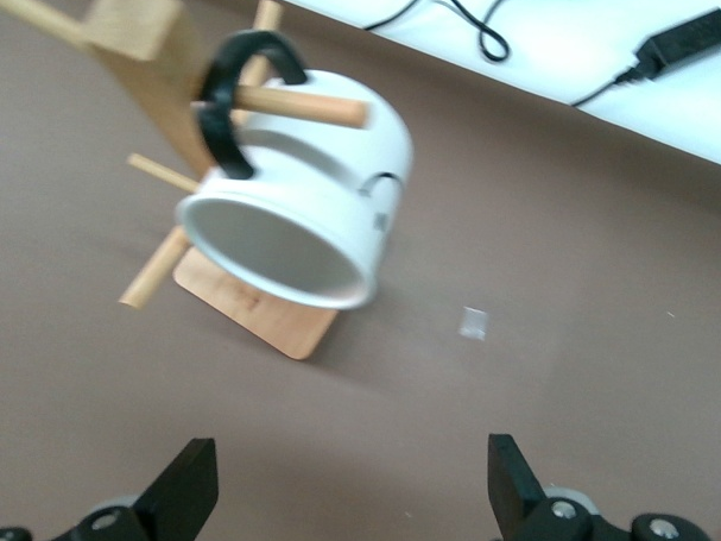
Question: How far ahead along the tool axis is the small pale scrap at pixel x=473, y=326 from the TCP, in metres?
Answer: 0.311 m

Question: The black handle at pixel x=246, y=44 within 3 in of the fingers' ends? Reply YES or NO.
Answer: NO

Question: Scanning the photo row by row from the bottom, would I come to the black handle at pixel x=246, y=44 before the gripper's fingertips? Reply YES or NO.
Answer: NO

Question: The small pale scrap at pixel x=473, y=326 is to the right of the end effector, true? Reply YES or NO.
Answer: YES

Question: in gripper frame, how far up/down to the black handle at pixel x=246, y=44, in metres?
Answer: 0.148 m up

